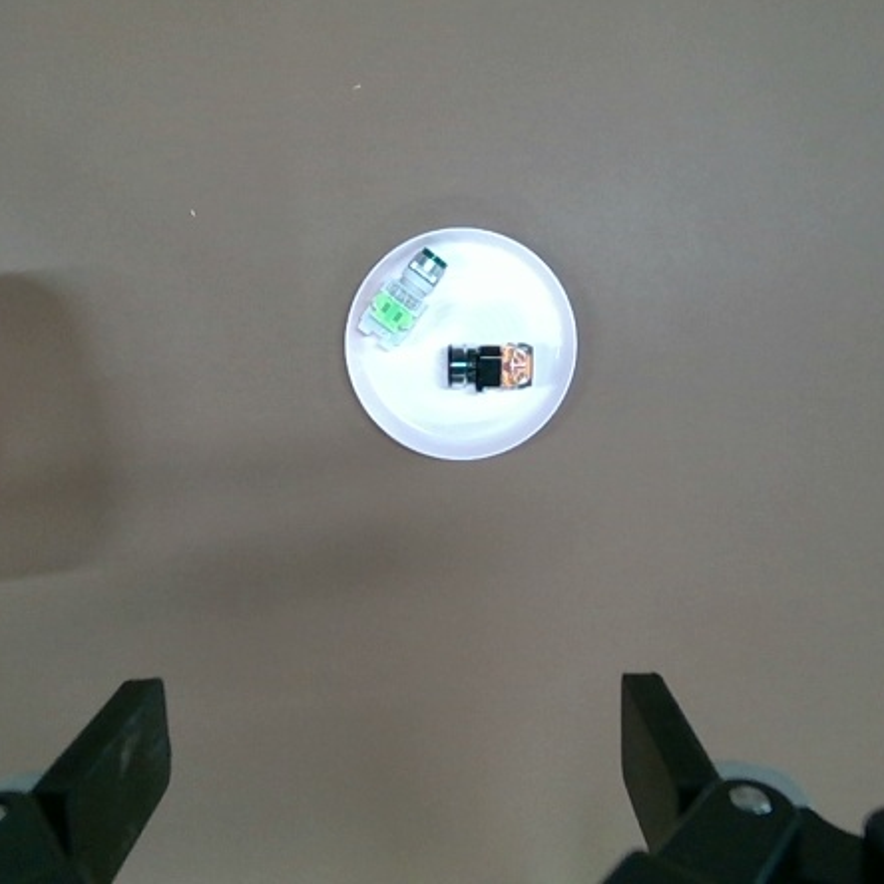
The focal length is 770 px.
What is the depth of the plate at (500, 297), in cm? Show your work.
Real size ≈ 18.5 cm
Edge pixels: (345, 344), (576, 344)
Apparent size = 576 - 345 = 231 px
Distance from the camera = focal length × real size / apparent size = 770 × 18.5 / 231 = 61.7 cm
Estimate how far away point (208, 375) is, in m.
0.642
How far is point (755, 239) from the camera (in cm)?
61.5
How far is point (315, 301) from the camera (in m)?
0.632
